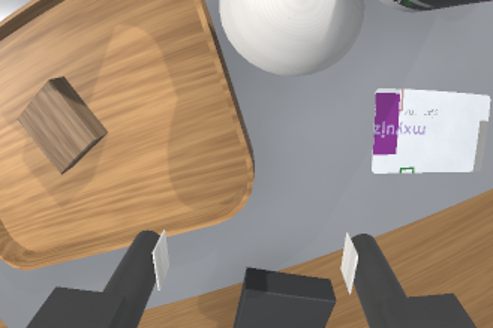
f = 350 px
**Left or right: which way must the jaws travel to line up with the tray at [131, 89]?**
Left

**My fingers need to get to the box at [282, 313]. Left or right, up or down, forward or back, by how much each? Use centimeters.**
Right by 1.8 cm / down by 9.5 cm / forward by 7.2 cm

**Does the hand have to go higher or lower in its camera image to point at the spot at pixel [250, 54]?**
Up

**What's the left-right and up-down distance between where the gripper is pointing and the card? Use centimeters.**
Right by 10.9 cm / up by 2.7 cm

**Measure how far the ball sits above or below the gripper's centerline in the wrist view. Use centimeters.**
Up by 8.5 cm

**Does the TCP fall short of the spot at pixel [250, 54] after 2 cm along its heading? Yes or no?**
Yes

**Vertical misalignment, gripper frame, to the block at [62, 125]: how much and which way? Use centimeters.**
Up by 3.4 cm

